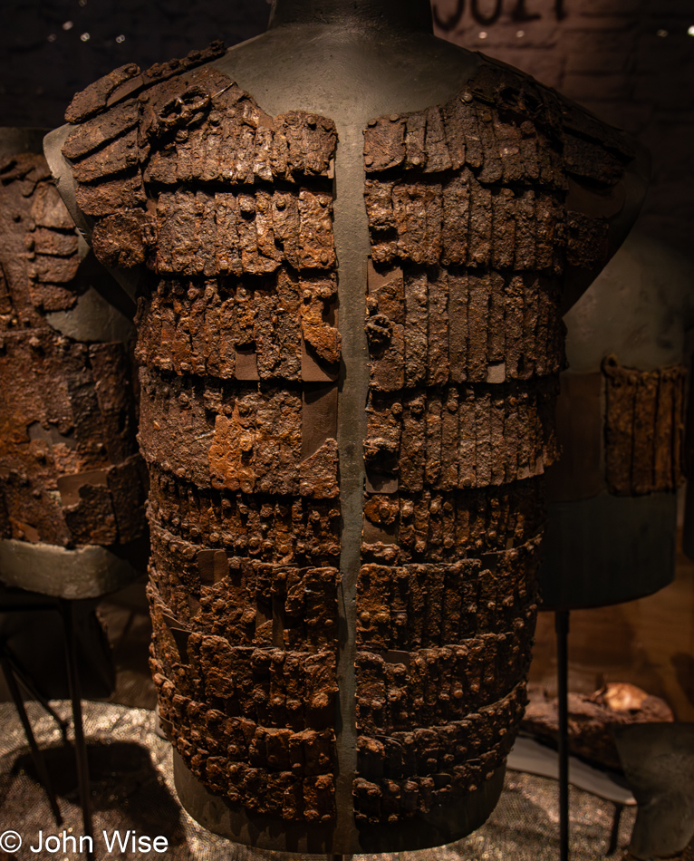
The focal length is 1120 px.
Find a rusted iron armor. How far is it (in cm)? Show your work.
Position in the image: (280, 420)
Endpoints: (329, 121), (356, 823)
Apparent size = √((356 − 329)² + (823 − 121)²) = 703 px
True size ≈ 60.0 cm
Distance from the camera = focal length × true size ÷ apparent size = 1120 × 60.0 ÷ 703 = 95.6 cm
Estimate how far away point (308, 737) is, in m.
0.98
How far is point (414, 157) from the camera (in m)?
0.91
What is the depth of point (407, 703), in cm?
97.5
